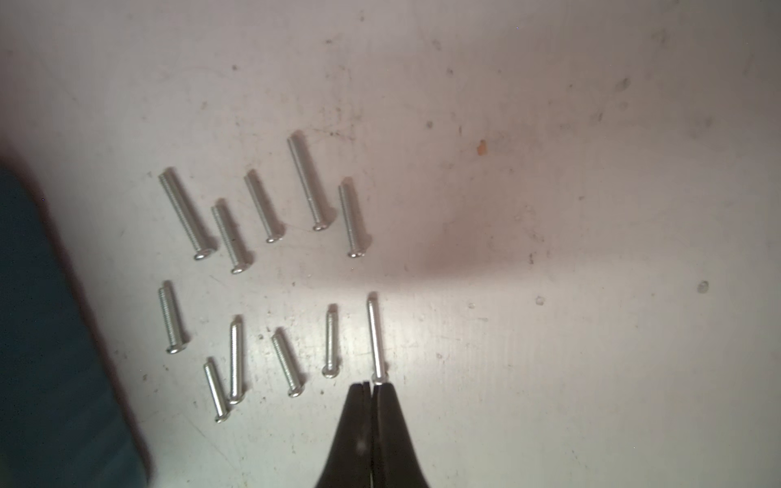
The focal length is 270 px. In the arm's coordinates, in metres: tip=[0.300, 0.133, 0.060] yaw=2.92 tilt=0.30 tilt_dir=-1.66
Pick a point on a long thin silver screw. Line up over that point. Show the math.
Long thin silver screw: at (374, 338)
Spot straight below the gripper: (385, 329)
Offset right in the picture ≈ -0.006 m
Offset up in the picture ≈ -0.004 m
Picture right, in the arm's axes = (cos(yaw), sin(yaw)) = (cos(2.92), sin(2.92)) = (-0.976, 0.220)
Picture up, in the arm's axes = (-sin(yaw), cos(yaw)) = (-0.220, -0.976)
Move = offset right × picture right + offset up × picture up = -0.006 × (-0.976, 0.220) + (-0.004) × (-0.220, -0.976) = (0.007, 0.003) m
New position = tip + move = (0.300, 0.133) + (0.007, 0.003) = (0.307, 0.136) m
Distance to move = √(0.007² + 0.003²) = 0.008 m
Lined up before the move (within 0.02 m)? 0.008 < 0.02, so yes
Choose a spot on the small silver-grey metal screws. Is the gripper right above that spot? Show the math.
Small silver-grey metal screws: at (185, 214)
Spot straight below the gripper: (385, 329)
Offset right in the picture ≈ -0.100 m
Offset up in the picture ≈ 0.055 m
Picture right, in the arm's axes = (cos(yaw), sin(yaw)) = (cos(2.92), sin(2.92)) = (-0.976, 0.220)
Picture up, in the arm's axes = (-sin(yaw), cos(yaw)) = (-0.220, -0.976)
Move = offset right × picture right + offset up × picture up = -0.100 × (-0.976, 0.220) + 0.055 × (-0.220, -0.976) = (0.086, -0.076) m
New position = tip + move = (0.300, 0.133) + (0.086, -0.076) = (0.386, 0.057) m
Distance to move = √(0.086² + (-0.076)²) = 0.115 m
Lined up (within 0.02 m)? 0.115 ≥ 0.02, so no
